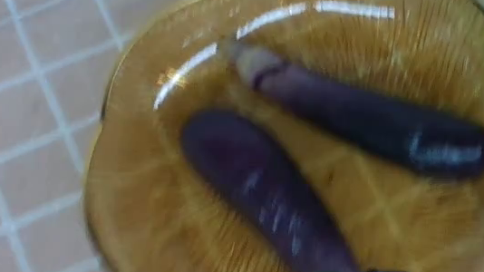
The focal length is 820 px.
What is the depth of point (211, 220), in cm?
44.8
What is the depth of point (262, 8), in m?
0.46
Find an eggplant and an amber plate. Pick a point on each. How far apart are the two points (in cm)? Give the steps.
Eggplant: at (413, 135), depth ≈ 41.4 cm
Amber plate: at (369, 20), depth ≈ 46.6 cm
Gap across the image ≈ 6.8 cm
Depth gap = 46.6 - 41.4 = 5.2 cm
Distance = √(gap across the image² + depth gap²) = √(6.8² + 5.2²) = 8.6 cm
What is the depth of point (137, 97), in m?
0.45
